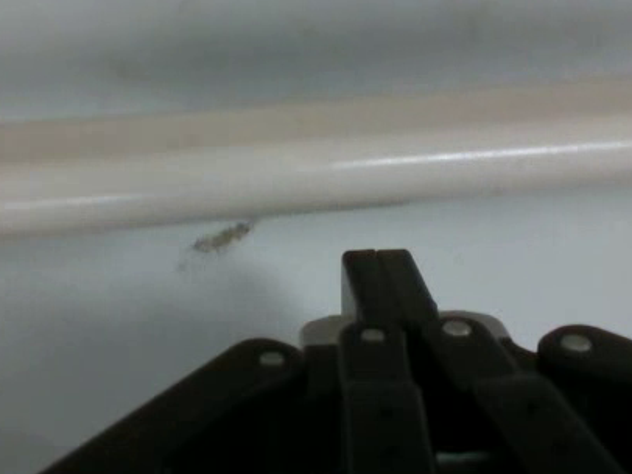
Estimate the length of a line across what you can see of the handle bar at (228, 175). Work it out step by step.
Actual size ≈ 1.6 cm
Opposite edges: (224, 113), (232, 215)
Size in pixels = √((232 − 224)² + (215 − 113)²) = 102 px
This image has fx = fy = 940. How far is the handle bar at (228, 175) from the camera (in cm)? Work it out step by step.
Depth = focal length × actual size / size in pixels = 940 × 1.6 / 102 = 14.7 cm
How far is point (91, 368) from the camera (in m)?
0.254
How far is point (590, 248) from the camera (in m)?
0.267
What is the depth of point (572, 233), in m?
0.268
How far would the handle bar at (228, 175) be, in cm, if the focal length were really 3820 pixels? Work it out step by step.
Depth = focal length × actual size / size in pixels = 3820 × 1.6 / 102 = 59.9 cm
